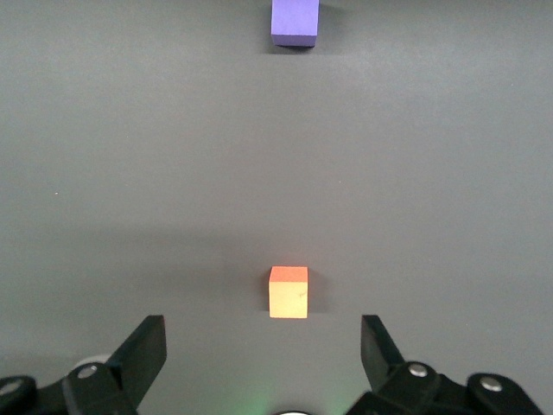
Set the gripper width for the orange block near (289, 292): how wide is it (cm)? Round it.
6
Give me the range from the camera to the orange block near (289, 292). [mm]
528
